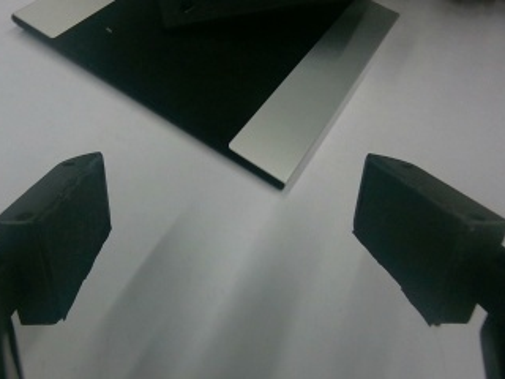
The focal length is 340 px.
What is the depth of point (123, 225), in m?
0.129
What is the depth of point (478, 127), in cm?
17.9
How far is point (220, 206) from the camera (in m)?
0.138
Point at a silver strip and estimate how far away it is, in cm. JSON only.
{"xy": [275, 139], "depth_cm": 15.7}
